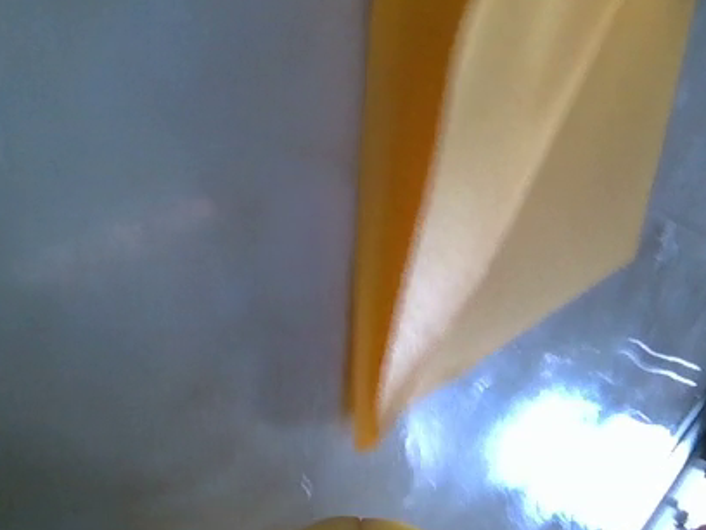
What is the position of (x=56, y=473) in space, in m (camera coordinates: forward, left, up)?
(0.060, 0.027, -0.019)

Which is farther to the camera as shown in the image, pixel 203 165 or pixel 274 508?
pixel 274 508

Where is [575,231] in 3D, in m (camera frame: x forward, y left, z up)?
(0.130, -0.042, 0.006)

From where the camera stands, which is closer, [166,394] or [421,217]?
[166,394]

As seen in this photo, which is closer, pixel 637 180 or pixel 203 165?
pixel 203 165

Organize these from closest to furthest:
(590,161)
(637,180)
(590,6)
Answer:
(590,6), (590,161), (637,180)

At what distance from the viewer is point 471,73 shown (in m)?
0.087

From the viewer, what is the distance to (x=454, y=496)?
127mm

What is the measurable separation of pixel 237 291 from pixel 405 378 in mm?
36

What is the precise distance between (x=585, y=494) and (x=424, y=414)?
0.115 meters

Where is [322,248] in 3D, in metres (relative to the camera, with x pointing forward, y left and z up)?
(0.078, 0.003, 0.002)

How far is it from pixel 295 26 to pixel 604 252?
0.101m

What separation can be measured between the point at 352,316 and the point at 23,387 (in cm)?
4.1

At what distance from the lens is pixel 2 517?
57 millimetres

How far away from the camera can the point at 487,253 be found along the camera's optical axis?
0.347 ft

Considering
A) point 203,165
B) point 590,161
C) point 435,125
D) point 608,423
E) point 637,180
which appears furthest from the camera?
point 608,423

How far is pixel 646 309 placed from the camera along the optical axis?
0.182 metres

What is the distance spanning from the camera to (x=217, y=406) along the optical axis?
2.88 inches

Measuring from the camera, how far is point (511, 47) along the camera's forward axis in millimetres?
91

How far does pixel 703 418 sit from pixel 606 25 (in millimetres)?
253

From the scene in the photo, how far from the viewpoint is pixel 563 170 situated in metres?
0.118

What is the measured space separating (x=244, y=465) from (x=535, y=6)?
0.069 meters

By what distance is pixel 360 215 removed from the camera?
8.2 cm
